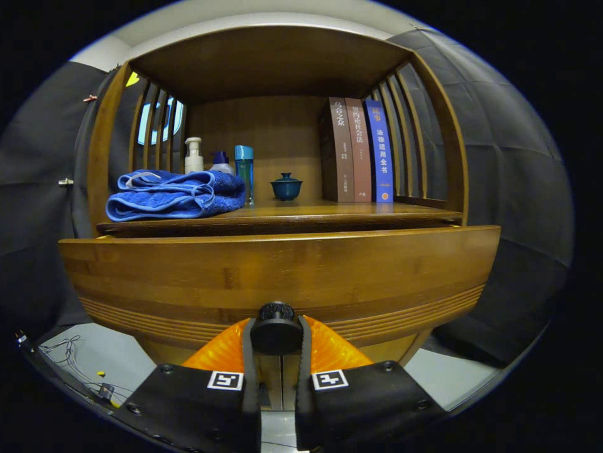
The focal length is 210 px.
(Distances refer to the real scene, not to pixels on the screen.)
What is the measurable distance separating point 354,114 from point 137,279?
48.7cm

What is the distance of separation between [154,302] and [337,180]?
0.382m

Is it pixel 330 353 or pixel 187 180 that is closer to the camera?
pixel 330 353

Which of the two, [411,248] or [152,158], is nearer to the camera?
[411,248]

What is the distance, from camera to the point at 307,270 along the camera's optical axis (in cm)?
15.3

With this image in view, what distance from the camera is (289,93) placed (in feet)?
1.601

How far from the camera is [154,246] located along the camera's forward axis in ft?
0.450

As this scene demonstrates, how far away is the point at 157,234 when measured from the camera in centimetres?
20.4

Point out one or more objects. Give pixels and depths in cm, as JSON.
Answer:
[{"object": "round ridged knob", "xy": [276, 328], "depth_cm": 11.5}]

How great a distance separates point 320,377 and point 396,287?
130 mm

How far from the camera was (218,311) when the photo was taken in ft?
0.496

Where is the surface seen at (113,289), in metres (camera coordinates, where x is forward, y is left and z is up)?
(0.138, 0.196, -0.074)

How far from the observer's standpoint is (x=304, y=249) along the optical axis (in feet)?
0.490

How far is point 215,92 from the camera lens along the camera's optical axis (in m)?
0.418

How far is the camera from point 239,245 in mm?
145

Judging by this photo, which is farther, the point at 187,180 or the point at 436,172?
the point at 436,172

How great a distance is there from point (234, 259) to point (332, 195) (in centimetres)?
34.0

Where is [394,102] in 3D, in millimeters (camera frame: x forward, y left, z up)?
(350, -222, 321)
